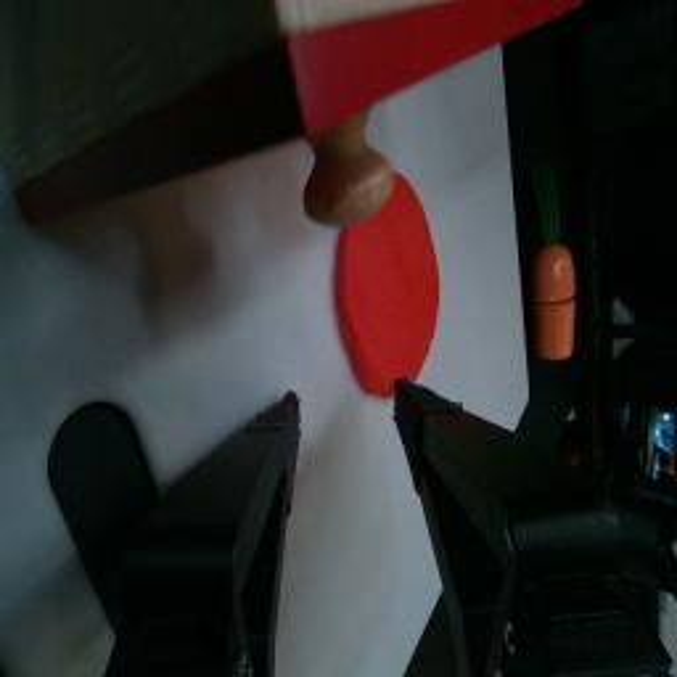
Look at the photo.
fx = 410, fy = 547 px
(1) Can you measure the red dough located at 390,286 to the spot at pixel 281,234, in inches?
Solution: 2.2
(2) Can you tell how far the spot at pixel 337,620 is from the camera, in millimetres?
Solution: 184
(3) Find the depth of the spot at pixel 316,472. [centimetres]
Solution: 17.1
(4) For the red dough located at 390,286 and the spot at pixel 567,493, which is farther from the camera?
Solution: red dough located at 390,286
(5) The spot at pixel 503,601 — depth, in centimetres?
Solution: 7.6
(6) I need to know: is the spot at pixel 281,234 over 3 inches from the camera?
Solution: yep
